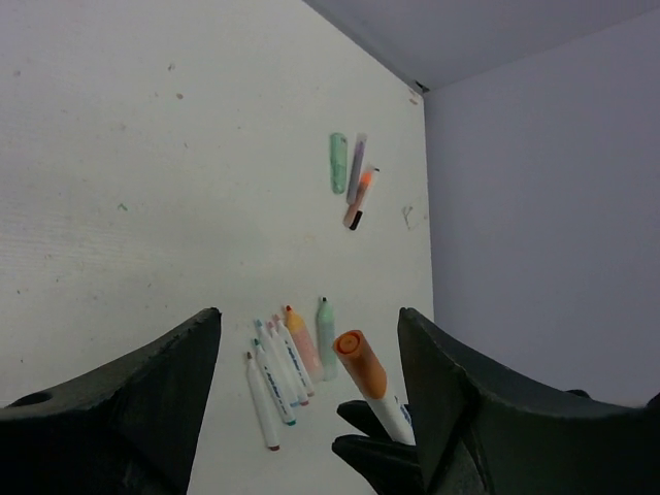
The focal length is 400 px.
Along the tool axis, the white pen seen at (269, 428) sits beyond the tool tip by 6 cm.
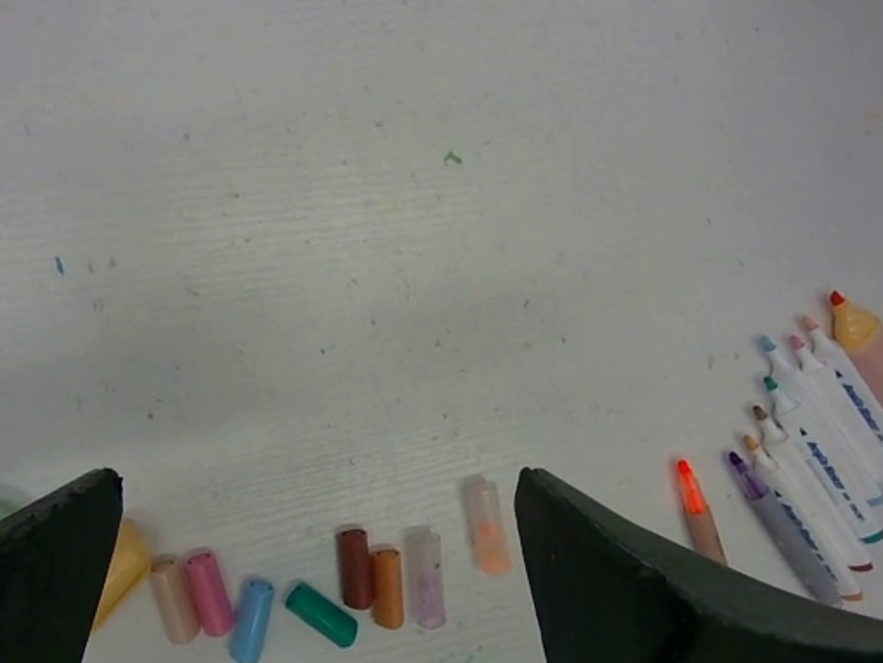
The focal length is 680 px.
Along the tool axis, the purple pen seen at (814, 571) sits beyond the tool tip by 6 cm.
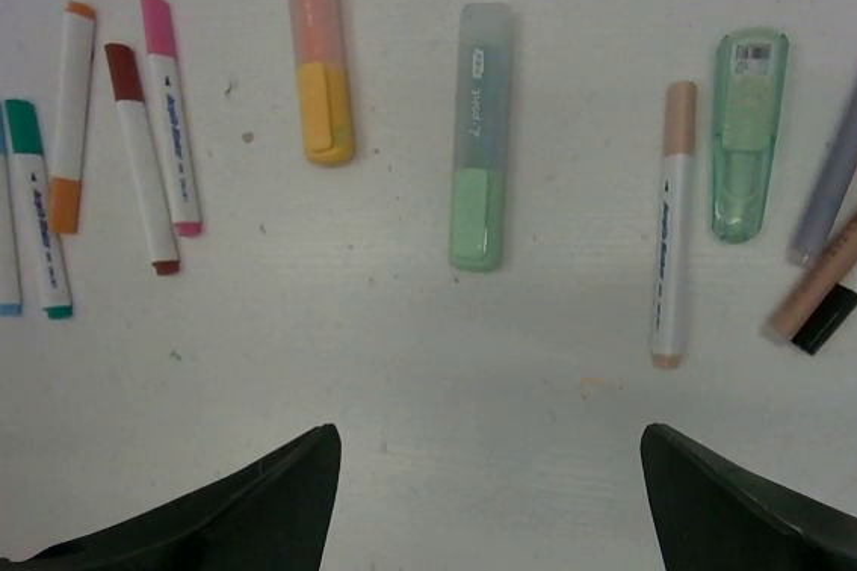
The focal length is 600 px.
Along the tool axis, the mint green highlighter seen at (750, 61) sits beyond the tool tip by 16 cm.
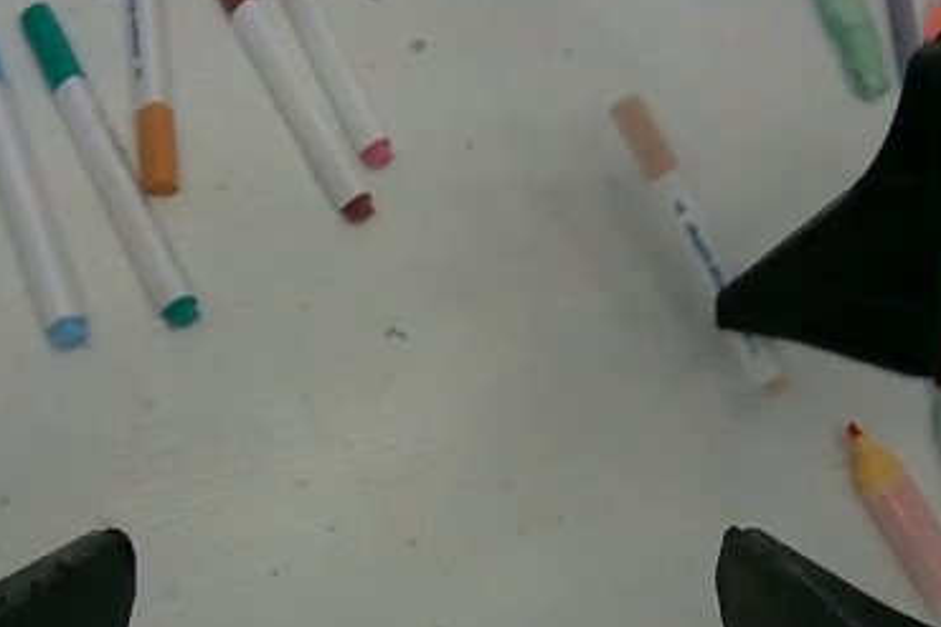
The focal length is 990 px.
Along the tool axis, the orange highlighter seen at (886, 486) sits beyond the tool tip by 17 cm.
